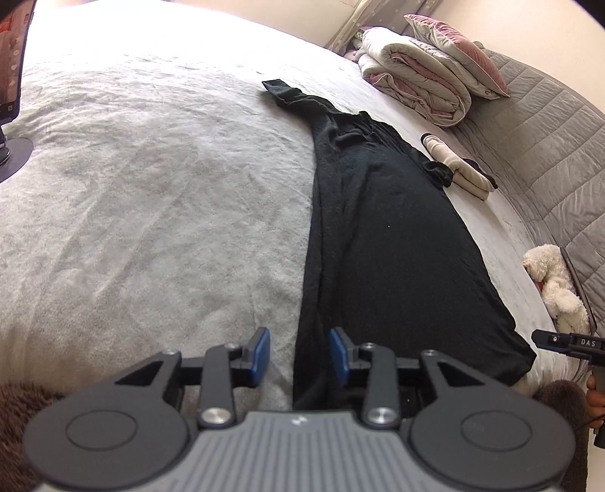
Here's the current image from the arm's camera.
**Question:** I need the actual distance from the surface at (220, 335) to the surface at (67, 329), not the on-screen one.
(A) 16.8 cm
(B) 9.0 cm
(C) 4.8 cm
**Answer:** (B)

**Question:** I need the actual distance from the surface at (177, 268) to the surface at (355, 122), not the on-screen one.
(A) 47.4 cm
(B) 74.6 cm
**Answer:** (A)

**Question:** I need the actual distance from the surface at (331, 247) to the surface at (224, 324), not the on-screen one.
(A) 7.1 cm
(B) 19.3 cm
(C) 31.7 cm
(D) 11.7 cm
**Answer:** (D)

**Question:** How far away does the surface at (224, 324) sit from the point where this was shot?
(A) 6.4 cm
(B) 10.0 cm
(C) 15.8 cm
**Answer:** (C)

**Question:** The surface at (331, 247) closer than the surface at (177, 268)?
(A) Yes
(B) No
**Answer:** (B)

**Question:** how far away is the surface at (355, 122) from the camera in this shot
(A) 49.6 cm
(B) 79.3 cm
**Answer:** (A)

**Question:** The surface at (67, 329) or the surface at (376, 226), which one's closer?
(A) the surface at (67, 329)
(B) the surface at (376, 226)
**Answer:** (A)

